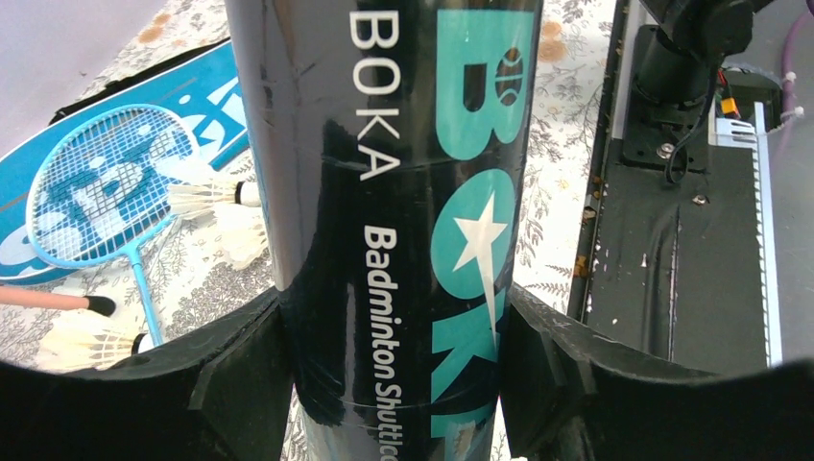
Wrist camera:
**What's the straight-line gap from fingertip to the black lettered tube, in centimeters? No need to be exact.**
9

